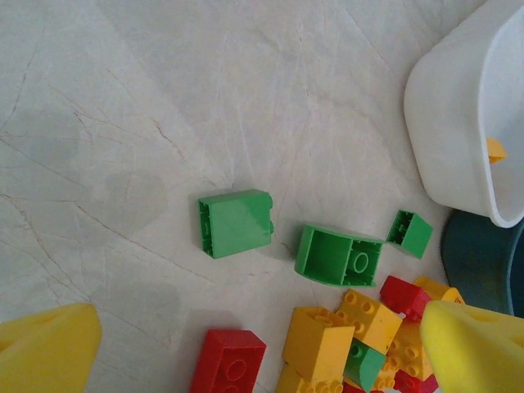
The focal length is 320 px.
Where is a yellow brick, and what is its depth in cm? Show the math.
Pixel: (319, 339)
Endpoints: (287, 337), (348, 353)
Apparent size = sqrt((348 - 287)**2 + (353 - 337)**2) = 63 px
Real size ~ 4.3 cm
Depth = focal length * real size / apparent size = 320 * 4.3 / 63 = 21.8 cm
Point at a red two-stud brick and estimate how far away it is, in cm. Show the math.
Pixel: (232, 354)
Endpoints: (200, 355), (257, 373)
Apparent size = sqrt((257 - 200)**2 + (373 - 355)**2) = 60 px
Real size ~ 3.6 cm
Depth = focal length * real size / apparent size = 320 * 3.6 / 60 = 19.2 cm
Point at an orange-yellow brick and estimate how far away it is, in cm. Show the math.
Pixel: (375, 322)
Endpoints: (339, 307), (394, 334)
Apparent size = sqrt((394 - 339)**2 + (334 - 307)**2) = 61 px
Real size ~ 4.7 cm
Depth = focal length * real size / apparent size = 320 * 4.7 / 61 = 24.7 cm
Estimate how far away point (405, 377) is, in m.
0.303
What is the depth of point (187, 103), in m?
0.167
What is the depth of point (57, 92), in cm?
13.6
